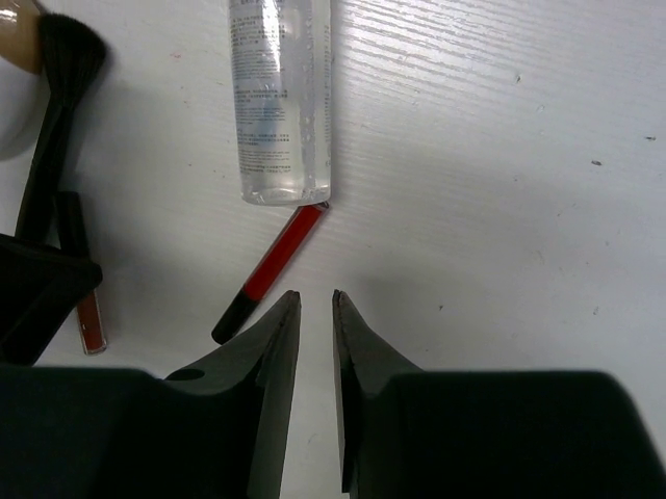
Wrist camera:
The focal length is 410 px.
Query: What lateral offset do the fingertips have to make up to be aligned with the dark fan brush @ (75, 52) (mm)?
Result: left 117 mm
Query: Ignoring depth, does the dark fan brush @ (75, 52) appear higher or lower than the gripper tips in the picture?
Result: higher
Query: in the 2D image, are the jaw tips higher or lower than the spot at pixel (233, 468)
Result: higher
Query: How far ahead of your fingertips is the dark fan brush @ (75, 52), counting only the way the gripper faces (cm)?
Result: 11.3 cm
